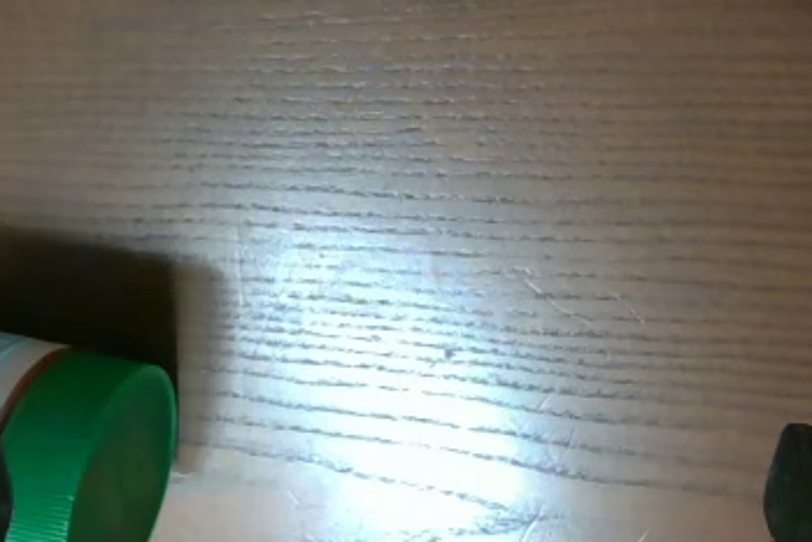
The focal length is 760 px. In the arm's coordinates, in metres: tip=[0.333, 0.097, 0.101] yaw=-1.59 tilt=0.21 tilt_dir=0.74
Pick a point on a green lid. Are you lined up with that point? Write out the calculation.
Green lid: pixel (91, 426)
Where the gripper would land: (440, 234)
Gap right in the picture ≈ -0.080 m
Gap up in the picture ≈ -0.040 m
Picture right, in the arm's axes = (cos(yaw), sin(yaw)) = (cos(-1.59), sin(-1.59)) = (-0.019, -1.000)
Picture up, in the arm's axes = (-sin(yaw), cos(yaw)) = (1.000, -0.019)
Move = gap right × picture right + gap up × picture up = -0.080 × (-0.019, -1.000) + (-0.040) × (1.000, -0.019) = (-0.038, 0.081) m
New position = tip + move = (0.333, 0.097) + (-0.038, 0.081) = (0.295, 0.178) m
Distance to move = √((-0.038)² + 0.081²) = 0.089 m
Lined up (within 0.02 m)? 0.089 ≥ 0.02, so no
